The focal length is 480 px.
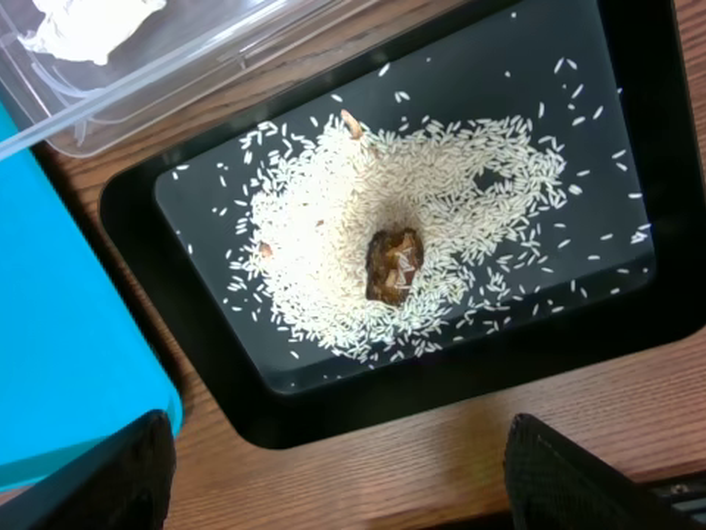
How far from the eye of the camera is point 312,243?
275 mm

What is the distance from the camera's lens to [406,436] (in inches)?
13.09

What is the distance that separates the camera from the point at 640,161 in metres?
0.24

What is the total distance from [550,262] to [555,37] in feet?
0.38

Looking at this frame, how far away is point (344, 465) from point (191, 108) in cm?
26.3

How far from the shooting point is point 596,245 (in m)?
0.27

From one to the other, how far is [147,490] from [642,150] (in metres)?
0.26

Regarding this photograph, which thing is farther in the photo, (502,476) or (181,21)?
(502,476)

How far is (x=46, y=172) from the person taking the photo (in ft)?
0.89

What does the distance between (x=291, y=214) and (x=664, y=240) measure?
0.657 ft

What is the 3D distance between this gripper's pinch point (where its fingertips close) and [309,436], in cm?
22.1

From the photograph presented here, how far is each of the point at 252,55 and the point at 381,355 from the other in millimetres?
189

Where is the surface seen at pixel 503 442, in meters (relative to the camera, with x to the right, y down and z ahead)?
(0.103, 0.121, 0.328)

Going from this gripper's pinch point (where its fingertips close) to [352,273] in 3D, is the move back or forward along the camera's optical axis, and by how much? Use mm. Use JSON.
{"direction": "forward", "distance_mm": 184}

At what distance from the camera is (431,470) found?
343mm

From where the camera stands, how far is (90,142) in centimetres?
26.1

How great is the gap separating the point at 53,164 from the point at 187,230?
86 millimetres

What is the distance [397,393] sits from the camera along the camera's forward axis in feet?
0.97

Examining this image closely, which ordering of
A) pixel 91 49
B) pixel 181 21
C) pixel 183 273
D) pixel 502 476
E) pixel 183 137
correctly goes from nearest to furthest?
pixel 91 49
pixel 181 21
pixel 183 137
pixel 183 273
pixel 502 476

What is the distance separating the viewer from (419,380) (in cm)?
29.6

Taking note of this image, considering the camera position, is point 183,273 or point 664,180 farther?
point 183,273

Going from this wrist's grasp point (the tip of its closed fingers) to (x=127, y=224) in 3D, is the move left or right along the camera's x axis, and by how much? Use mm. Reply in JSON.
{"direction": "left", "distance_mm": 120}

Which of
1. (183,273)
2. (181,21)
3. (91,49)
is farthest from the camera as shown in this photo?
(183,273)

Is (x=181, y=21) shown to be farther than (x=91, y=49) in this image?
Yes

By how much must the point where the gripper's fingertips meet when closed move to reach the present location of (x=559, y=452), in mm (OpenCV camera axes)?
(36, -5, -19)

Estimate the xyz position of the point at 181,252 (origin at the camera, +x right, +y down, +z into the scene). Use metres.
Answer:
(-0.103, -0.008, 0.285)

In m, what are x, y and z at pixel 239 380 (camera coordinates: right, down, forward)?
(-0.074, 0.075, 0.307)
